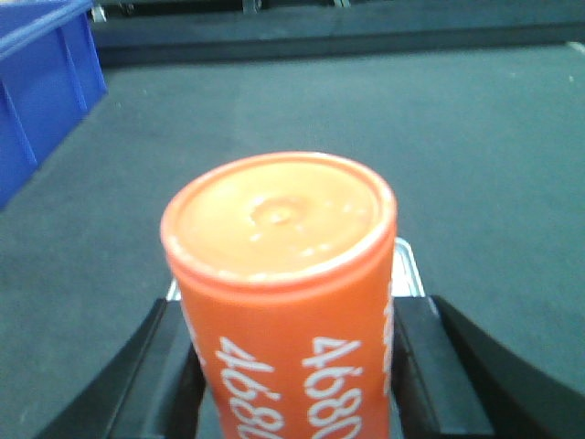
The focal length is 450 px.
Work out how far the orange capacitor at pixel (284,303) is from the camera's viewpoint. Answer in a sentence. The picture puts the orange capacitor at pixel (284,303) at a depth of 7.0 centimetres.
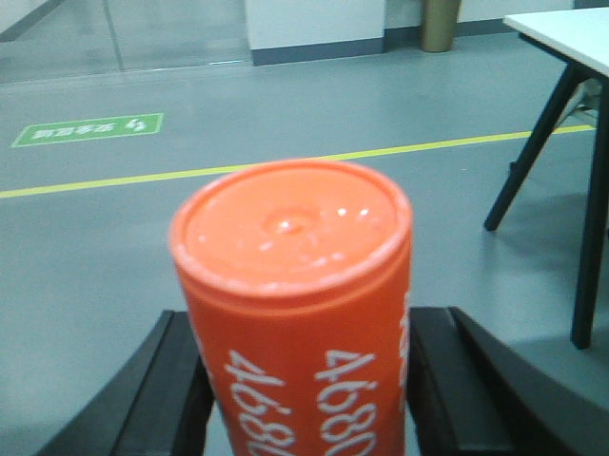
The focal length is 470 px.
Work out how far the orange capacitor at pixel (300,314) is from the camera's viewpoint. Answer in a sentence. The picture puts the orange capacitor at pixel (300,314) at a depth of 7.3 centimetres.
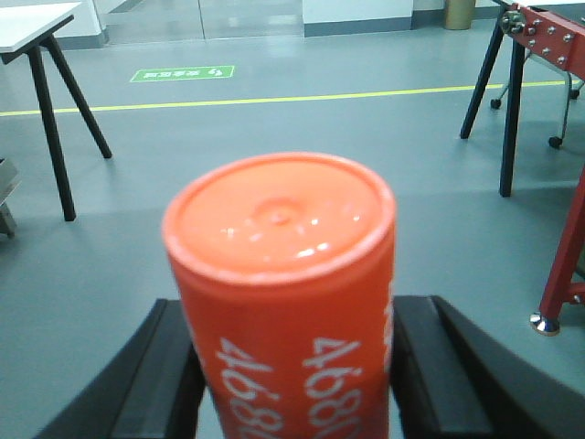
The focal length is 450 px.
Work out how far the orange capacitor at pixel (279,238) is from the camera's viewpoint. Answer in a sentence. The picture puts the orange capacitor at pixel (279,238) at a depth of 7.9 centimetres.
